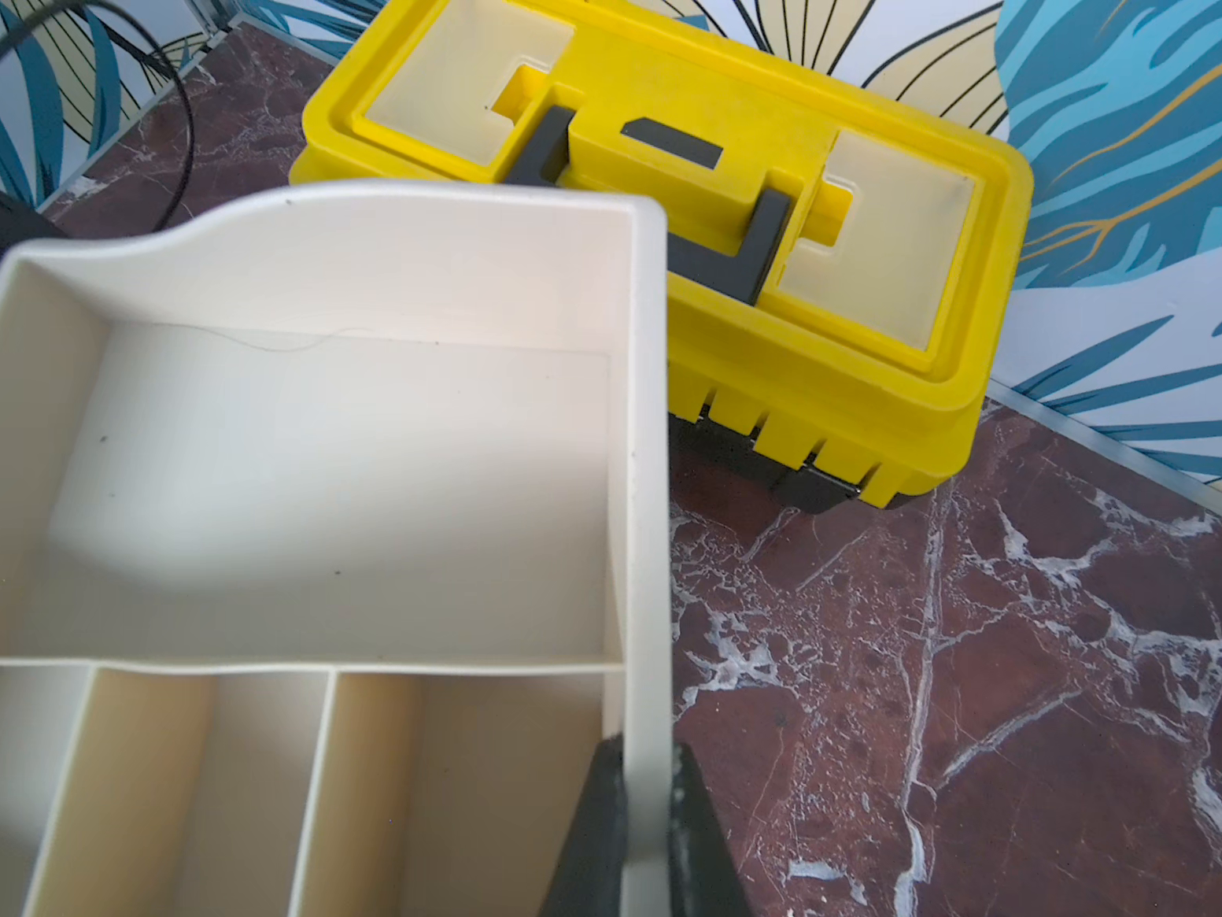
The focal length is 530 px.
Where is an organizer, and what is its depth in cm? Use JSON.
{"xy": [850, 211], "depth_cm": 24.8}
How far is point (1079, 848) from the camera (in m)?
0.34
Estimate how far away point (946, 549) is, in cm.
38.7
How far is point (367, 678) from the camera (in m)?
0.12
